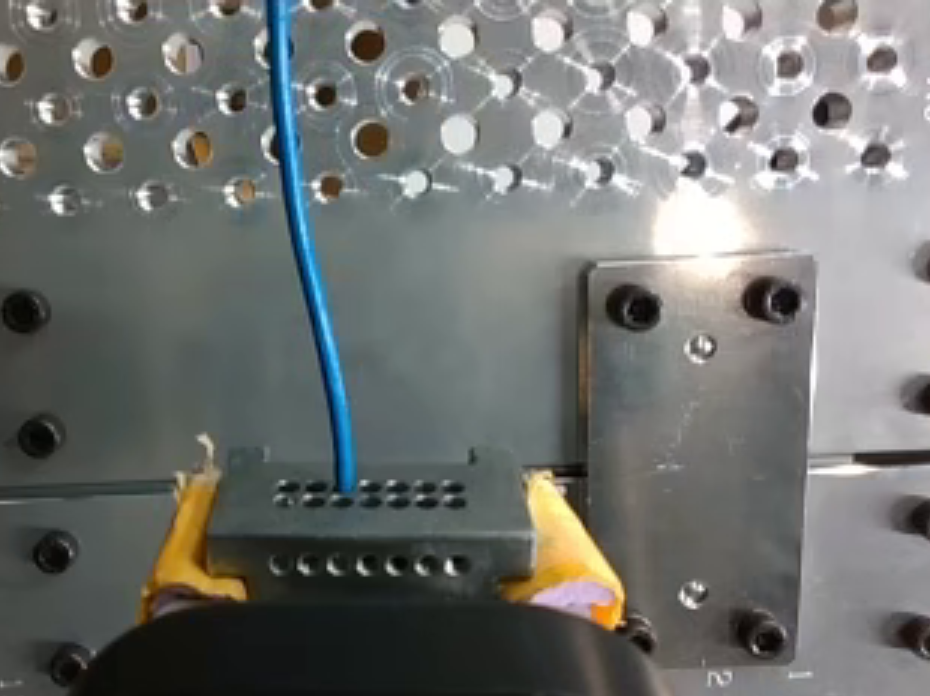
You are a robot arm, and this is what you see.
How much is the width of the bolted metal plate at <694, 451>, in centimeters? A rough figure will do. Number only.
5
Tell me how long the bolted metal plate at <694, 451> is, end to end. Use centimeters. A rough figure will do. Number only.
10
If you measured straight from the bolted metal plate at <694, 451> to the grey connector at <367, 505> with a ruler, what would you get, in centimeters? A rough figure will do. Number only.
12
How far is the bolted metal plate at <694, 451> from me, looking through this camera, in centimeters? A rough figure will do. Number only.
21
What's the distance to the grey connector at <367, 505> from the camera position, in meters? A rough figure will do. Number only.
0.12
